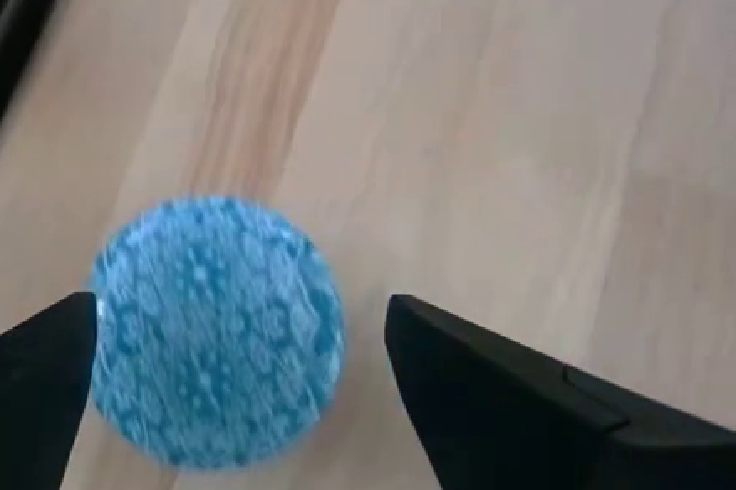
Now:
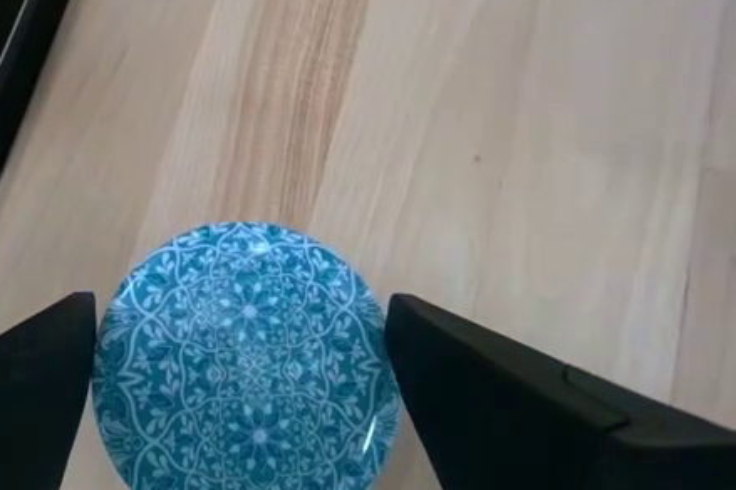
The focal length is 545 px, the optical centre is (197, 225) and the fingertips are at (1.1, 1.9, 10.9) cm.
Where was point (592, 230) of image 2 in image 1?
[526, 224]
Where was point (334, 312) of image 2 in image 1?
[277, 274]
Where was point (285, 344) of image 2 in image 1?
[230, 301]
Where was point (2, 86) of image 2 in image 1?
out of view
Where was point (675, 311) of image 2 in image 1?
[593, 300]
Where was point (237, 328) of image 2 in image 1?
[188, 287]
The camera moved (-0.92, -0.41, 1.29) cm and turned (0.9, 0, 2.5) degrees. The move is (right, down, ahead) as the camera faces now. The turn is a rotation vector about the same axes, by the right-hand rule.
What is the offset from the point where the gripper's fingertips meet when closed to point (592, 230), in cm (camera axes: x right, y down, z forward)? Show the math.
Match in image 1: (526, 224)
Lens distortion: small
With the camera's turn undone = (526, 224) rotated by (-0.9, 0, -2.5) degrees = (526, 218)
Parallax in x = 526 - 592 = -66 px
Pixels from centre = 526 - 197 = 329 px
Depth = (focal length × move right - pixels from centre × move ahead) / parallax = (545 × (-0.92) - 329 × 1.29) / (-66) = (-501.4 - 424.41) / (-66) = -925.81 / (-66) = 14.0 cm
Right of the camera ≈ 10.3 cm
Down from the camera ≈ 0.1 cm
From the fingertips = (right, down, depth) - fingertips = (10.3, 0.1, 14.0) - (1.1, 1.9, 10.9) = (9.2, -1.8, 3.1) cm
Between the fingers? no
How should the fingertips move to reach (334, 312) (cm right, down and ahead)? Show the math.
Match in image 1: (277, 274)
Lens distortion: small
With the camera's turn undone = (277, 274) rotated by (-0.9, 0, -2.5) degrees = (279, 279)
Parallax in x = 279 - 334 = -55 px
Pixels from centre = 279 - 197 = 82 px
Depth = (focal length × move right - pixels from centre × move ahead) / parallax = (545 × (-0.92) - 82 × 1.29) / (-55) = (-501.4 - 105.78) / (-55) = -607.18 / (-55) = 11.0 cm
Right of the camera = (x - centre x) × depth / focal length = (334 - 197) × 11.0 / 545 = 2.8 cm
Down from the camera = (y - centre y) × depth / focal length = (312 - 225) × 11.0 / 545 = 1.8 cm
From the fingertips = (right, down, depth) - fingertips = (2.8, 1.8, 11.0) - (1.1, 1.9, 10.9) = (1.7, -0.1, 0.1) cm
Between the fingers? yes
